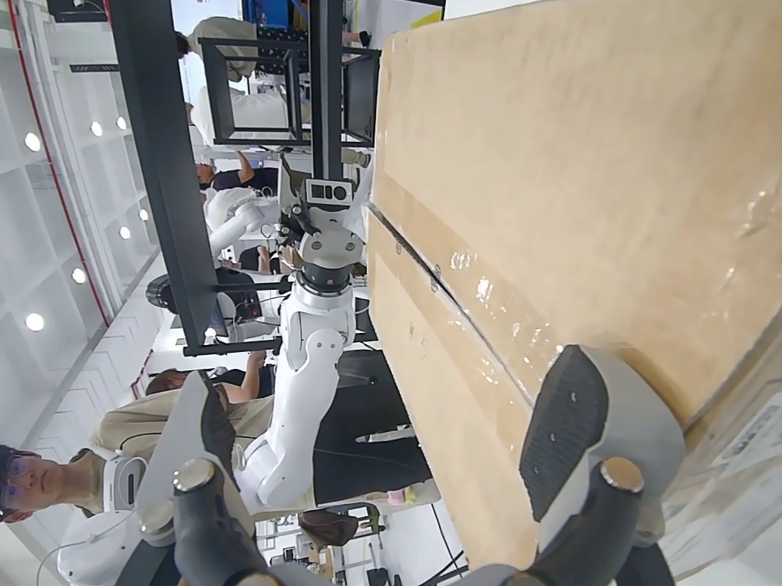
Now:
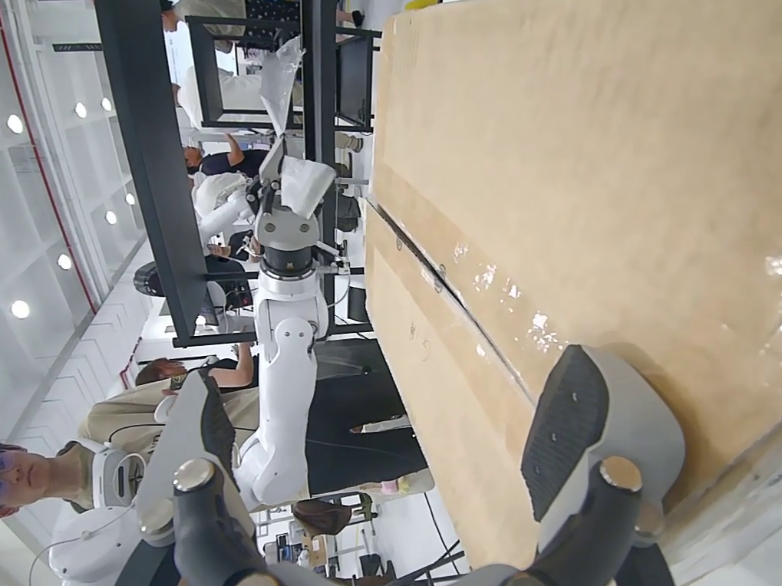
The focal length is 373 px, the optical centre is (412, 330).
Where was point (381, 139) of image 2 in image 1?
[381, 151]
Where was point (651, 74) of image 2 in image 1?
[605, 77]
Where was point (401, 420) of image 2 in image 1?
[407, 430]
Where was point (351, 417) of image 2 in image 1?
[358, 427]
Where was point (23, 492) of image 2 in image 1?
[36, 496]
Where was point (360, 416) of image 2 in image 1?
[367, 425]
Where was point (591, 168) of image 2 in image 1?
[559, 164]
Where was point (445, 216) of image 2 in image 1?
[438, 218]
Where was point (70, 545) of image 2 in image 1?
[77, 548]
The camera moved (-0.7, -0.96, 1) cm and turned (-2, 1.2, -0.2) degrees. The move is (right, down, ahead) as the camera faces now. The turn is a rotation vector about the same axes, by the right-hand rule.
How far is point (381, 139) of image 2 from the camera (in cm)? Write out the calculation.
In image 1: (381, 151)
Lens distortion: small
Without the rotation = (381, 151) rotated by (2, -1.2, 0.2) degrees = (373, 134)
Parallax in x = 373 − 381 = -8 px, too small to triangulate
Estimated depth ≈ 28.3 cm
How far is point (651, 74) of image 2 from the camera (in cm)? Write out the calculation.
In image 1: (605, 77)
Lens distortion: too large to triangulate
Estimated depth ≈ 8.3 cm
